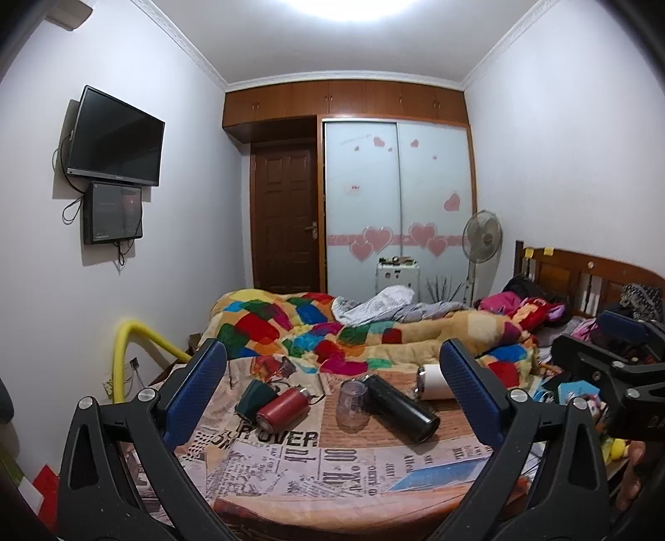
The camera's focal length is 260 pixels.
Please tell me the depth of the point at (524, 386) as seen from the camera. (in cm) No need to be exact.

63 centimetres

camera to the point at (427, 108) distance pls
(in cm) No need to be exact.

208 centimetres

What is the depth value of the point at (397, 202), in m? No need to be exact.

2.30 metres

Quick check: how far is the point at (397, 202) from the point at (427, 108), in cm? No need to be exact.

106 centimetres

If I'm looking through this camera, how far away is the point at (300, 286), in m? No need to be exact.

3.07 metres

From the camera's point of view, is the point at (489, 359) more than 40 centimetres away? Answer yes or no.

Yes

